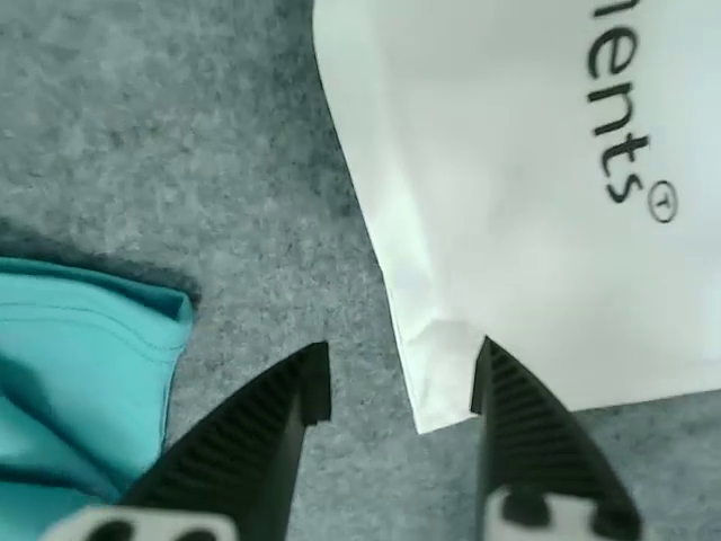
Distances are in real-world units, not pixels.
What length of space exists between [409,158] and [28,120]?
0.09 meters

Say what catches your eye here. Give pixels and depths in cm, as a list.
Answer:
- white shirt (518, 169): 12.8 cm

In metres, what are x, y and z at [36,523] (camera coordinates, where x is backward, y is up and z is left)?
(-0.145, -0.073, 0.089)

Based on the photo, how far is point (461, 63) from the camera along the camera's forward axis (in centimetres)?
11.2

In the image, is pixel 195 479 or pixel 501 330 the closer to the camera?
pixel 195 479

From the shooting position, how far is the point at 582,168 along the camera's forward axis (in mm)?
128

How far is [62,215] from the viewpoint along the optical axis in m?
0.13

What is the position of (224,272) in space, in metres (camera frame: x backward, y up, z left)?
(-0.143, -0.002, 0.035)

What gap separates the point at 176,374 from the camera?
6.42 inches

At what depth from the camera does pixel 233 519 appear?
0.08 meters

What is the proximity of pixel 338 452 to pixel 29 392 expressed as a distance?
10.3 cm

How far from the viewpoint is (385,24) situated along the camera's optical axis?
106mm

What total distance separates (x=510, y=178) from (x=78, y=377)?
131 mm

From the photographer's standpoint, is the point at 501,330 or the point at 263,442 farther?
the point at 501,330

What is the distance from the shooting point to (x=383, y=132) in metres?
0.12

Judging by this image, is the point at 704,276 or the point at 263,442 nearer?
the point at 263,442

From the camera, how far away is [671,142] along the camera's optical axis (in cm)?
12.5
